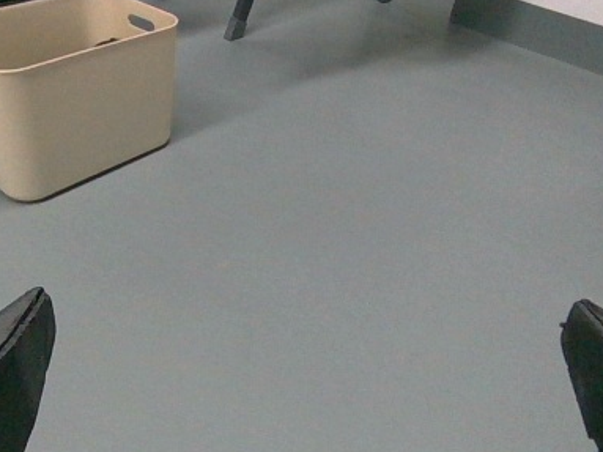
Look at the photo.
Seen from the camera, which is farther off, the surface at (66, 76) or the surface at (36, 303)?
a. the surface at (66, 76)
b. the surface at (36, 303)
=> a. the surface at (66, 76)
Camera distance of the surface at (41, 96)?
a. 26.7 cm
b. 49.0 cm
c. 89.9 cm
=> c. 89.9 cm
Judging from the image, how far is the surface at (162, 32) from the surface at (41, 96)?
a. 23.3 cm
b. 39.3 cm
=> a. 23.3 cm
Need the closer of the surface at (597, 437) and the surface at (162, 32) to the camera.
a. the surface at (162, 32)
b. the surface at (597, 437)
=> b. the surface at (597, 437)
